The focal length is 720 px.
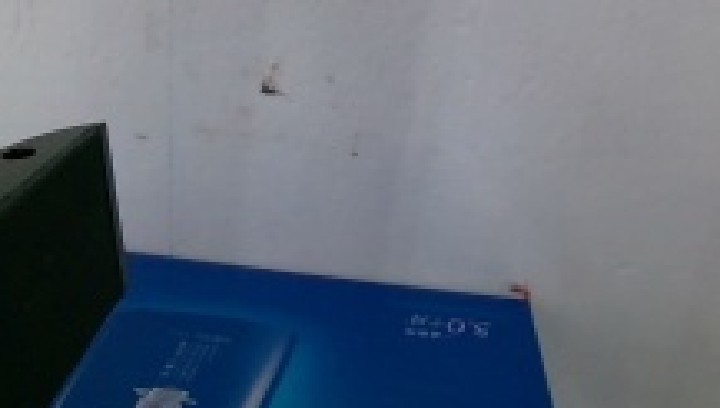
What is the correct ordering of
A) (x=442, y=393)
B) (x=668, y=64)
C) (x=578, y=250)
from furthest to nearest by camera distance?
1. (x=578, y=250)
2. (x=668, y=64)
3. (x=442, y=393)

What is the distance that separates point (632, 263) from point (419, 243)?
9.0 centimetres

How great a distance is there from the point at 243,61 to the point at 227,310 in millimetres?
96

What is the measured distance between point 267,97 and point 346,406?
123 mm

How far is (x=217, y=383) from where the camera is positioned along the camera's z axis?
0.240m

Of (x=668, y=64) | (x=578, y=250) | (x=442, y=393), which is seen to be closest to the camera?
(x=442, y=393)

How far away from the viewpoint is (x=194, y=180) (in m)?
0.305

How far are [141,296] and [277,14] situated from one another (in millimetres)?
120

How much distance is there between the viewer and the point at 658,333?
31.3cm

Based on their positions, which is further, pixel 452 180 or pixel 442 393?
pixel 452 180

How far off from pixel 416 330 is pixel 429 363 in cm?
2.0

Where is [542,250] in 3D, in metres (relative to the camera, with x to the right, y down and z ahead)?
(0.077, 0.019, 0.303)

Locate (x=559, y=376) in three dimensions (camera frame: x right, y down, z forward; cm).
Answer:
(8.9, 7.6, 32.5)

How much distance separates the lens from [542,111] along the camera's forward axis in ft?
0.920

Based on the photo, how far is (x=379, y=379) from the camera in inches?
9.86

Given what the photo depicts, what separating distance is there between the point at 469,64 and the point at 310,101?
0.213 feet

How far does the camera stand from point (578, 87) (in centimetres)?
27.6

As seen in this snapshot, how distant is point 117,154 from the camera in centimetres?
30.4

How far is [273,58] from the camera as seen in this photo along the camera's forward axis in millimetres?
282

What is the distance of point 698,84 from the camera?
27.1 centimetres

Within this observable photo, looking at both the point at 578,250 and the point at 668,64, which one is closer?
the point at 668,64

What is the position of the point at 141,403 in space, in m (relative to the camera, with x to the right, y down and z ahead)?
(-0.066, 0.060, 0.228)
